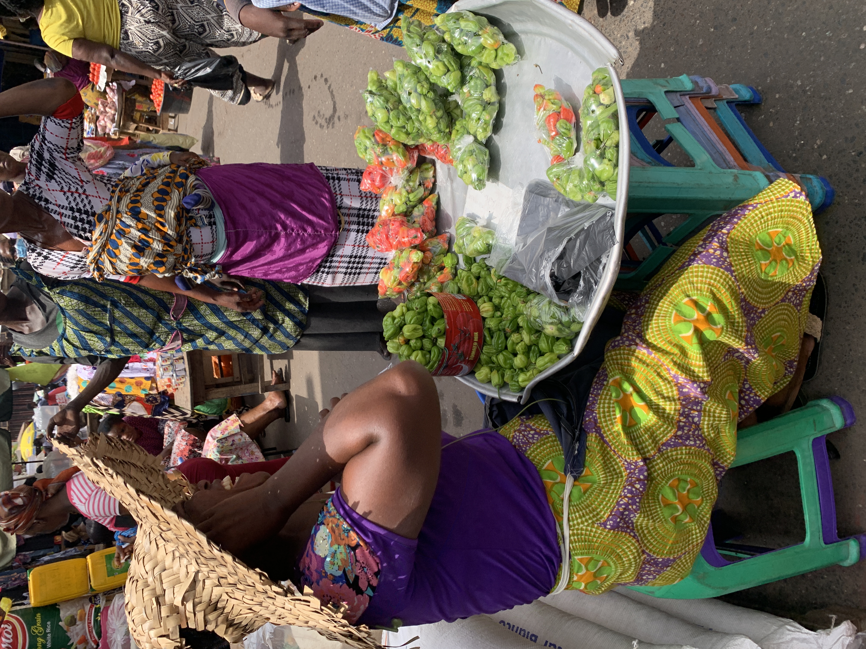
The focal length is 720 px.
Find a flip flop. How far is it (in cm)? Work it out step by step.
Pixel: (821, 313)
Edge pixels: (810, 380), (821, 274)
Apparent size = sqrt((821 - 810)^2 + (380 - 274)^2) = 107 px
True size ≈ 23.0 cm
Depth = focal length * true size / apparent size = 720 * 23.0 / 107 = 154.8 cm
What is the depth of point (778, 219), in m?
1.320
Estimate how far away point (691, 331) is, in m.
1.252
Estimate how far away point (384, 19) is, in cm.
198.6
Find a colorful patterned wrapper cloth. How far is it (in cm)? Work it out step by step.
Pixel: (682, 391)
Edge pixels: (578, 588), (792, 183)
Apparent size = sqrt((792 - 578)^2 + (588 - 183)^2) = 458 px
True size ≈ 83.0 cm
Depth = focal length * true size / apparent size = 720 * 83.0 / 458 = 130.5 cm
